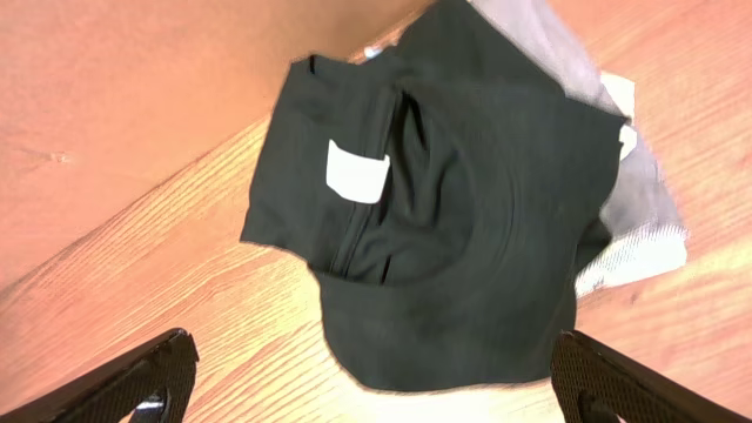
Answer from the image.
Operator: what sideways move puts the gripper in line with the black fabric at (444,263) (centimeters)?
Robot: The arm's lateral step to align the jaws with the black fabric at (444,263) is 4.8 centimeters to the right.
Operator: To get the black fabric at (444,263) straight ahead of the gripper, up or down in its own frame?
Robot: In the tool frame, pointing straight at the black fabric at (444,263) requires the gripper to move down.
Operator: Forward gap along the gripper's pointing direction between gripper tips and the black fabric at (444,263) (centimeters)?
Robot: Moving straight along its axis, the tool tip reaches the level of the black fabric at (444,263) after 15.0 centimeters.
